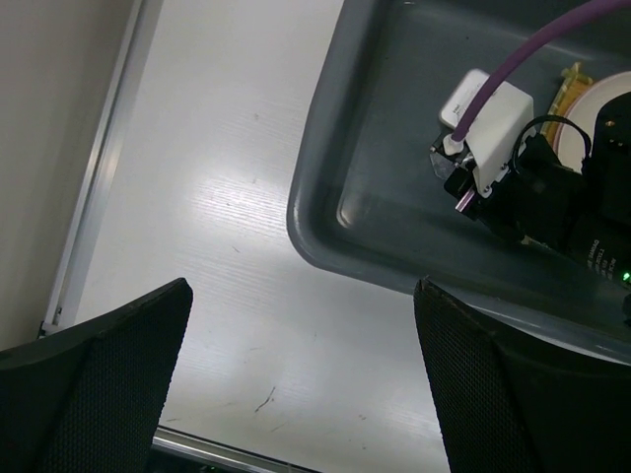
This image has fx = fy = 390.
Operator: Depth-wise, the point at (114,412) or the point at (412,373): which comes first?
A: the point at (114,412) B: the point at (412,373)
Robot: A: the point at (114,412)
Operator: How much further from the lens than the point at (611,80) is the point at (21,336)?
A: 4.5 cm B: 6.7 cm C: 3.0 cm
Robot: B: 6.7 cm
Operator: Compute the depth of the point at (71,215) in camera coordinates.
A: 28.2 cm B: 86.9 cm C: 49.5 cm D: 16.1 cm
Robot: C: 49.5 cm
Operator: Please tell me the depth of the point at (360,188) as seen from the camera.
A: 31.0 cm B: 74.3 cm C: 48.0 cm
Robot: C: 48.0 cm
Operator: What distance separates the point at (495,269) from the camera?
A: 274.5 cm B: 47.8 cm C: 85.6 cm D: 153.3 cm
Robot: B: 47.8 cm
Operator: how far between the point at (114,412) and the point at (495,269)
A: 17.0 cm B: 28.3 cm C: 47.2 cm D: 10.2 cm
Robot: C: 47.2 cm
